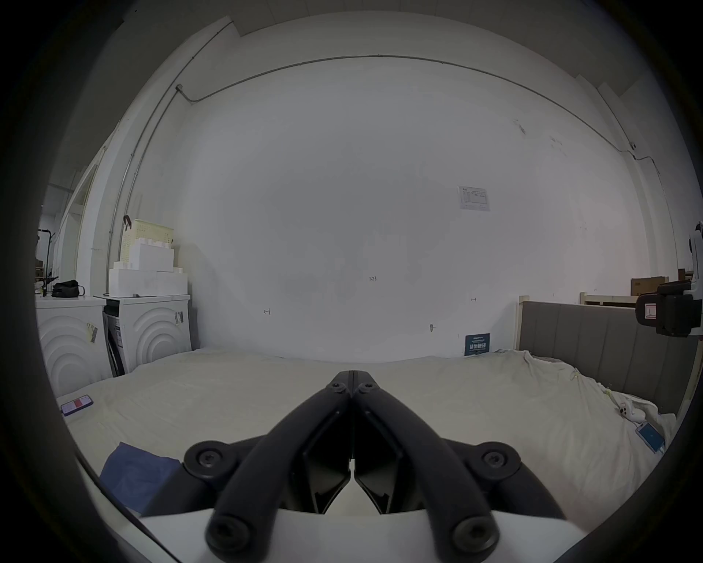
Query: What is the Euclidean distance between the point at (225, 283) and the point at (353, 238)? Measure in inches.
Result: Around 35.6 inches, point to point.
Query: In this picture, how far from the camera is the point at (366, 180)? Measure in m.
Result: It's roughly 1.179 meters from the lens.
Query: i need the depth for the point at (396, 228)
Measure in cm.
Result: It's about 115.9 centimeters away.
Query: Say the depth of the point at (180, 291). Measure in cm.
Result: I'd say 110.8 centimeters.
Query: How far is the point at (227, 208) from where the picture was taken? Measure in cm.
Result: That's 126.1 centimeters.
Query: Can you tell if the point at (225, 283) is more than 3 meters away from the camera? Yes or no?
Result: No
